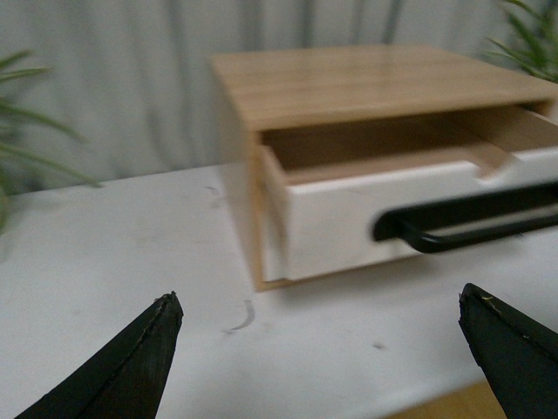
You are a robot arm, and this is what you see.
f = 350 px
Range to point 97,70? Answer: Depth: 489 millimeters.
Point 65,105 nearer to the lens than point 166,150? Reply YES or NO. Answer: YES
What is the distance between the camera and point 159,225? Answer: Maybe 501 millimeters.
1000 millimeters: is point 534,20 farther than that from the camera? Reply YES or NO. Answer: NO
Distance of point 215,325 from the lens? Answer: 367 millimeters, roughly.
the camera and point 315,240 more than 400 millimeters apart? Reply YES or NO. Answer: NO
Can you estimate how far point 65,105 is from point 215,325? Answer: It comes to 392 millimeters.
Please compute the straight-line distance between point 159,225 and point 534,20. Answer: I get 772 millimeters.
